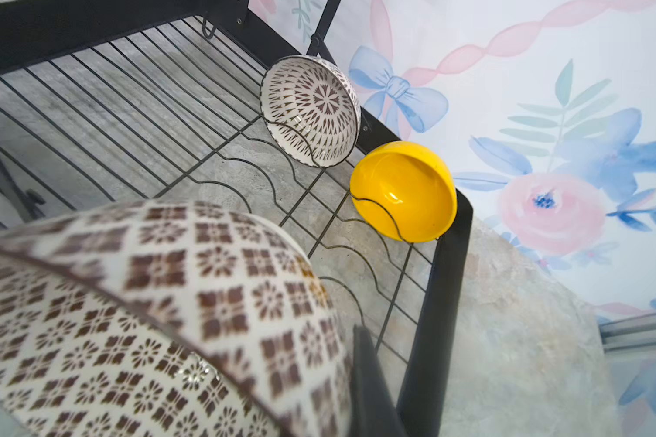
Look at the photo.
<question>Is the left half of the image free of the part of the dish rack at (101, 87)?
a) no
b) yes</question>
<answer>a</answer>
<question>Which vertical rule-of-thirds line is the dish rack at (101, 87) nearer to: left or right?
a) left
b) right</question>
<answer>a</answer>
